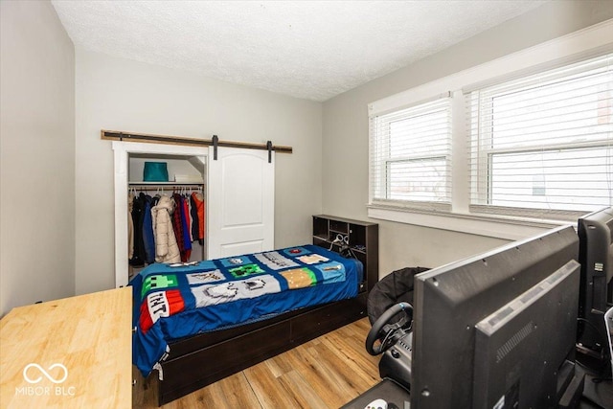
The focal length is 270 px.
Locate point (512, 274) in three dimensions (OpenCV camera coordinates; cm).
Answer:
(39, 13, 51)

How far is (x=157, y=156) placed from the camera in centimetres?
320

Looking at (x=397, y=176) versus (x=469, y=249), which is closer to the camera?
(x=469, y=249)

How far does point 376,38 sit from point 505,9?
0.87 meters

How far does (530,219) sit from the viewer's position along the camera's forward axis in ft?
6.28

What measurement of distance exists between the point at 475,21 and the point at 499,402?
8.09 feet

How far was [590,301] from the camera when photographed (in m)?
0.86

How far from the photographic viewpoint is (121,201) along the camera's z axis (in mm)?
2619

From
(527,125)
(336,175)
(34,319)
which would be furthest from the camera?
(336,175)

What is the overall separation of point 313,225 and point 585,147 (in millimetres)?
2860

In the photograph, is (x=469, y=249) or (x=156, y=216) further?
(x=156, y=216)

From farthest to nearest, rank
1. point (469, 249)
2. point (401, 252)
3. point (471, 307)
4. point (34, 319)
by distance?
point (401, 252) → point (469, 249) → point (34, 319) → point (471, 307)

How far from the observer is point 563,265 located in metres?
0.69

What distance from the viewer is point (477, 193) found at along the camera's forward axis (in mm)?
2227

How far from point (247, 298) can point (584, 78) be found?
106 inches

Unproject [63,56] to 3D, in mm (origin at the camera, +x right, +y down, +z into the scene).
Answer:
(-1870, -1136, 2088)

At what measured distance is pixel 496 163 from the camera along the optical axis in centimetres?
213

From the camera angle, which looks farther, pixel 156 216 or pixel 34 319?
pixel 156 216

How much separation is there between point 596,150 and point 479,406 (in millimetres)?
2058

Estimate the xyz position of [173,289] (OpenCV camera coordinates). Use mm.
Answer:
(-1007, 647, 2059)

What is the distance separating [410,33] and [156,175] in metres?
2.93

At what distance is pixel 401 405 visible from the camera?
73 cm

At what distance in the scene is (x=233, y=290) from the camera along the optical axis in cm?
211
